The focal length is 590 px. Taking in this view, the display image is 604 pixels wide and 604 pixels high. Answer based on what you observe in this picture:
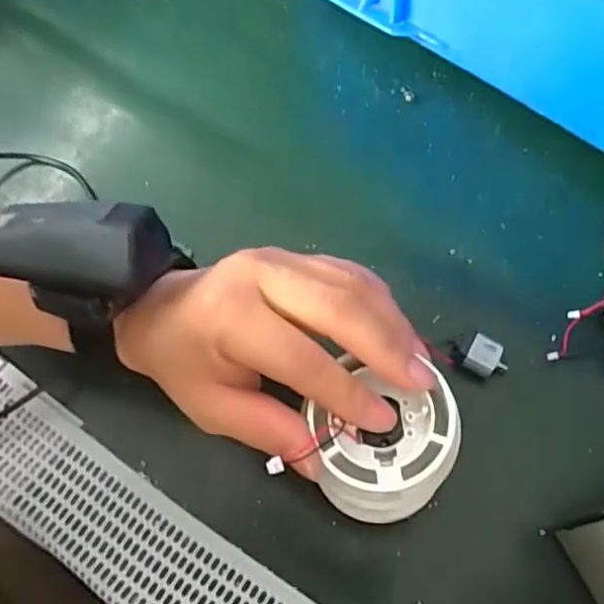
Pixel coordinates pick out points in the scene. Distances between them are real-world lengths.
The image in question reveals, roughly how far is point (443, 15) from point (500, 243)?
0.140 m

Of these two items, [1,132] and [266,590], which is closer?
[266,590]

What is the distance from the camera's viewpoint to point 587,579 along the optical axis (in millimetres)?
247

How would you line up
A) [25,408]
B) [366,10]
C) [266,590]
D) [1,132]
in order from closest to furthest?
[266,590] < [25,408] < [366,10] < [1,132]

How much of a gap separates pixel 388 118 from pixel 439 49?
51mm

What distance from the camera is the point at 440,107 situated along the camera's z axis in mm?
374

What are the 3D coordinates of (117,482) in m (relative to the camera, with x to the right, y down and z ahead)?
(-0.089, 0.090, 0.304)

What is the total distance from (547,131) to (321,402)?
0.771ft

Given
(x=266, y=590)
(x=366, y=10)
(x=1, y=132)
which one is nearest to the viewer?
(x=266, y=590)

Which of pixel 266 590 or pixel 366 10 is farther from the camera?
pixel 366 10

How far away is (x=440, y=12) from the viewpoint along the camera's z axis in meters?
0.344

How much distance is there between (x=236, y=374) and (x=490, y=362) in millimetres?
135

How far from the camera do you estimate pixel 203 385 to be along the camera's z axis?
0.751 feet

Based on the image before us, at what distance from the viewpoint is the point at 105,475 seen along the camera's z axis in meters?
0.306

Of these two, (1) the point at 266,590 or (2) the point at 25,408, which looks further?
(2) the point at 25,408

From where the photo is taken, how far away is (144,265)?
0.747ft

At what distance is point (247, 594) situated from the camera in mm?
274

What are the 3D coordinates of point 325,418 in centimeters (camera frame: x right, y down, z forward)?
(1.0, 4.3, 21.7)

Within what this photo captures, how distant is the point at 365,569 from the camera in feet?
1.165

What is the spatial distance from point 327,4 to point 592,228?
224 mm

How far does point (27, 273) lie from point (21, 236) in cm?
1.4

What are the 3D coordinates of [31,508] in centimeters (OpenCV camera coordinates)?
(-12.9, 10.0, 30.2)

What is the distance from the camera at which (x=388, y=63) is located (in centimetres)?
38.0
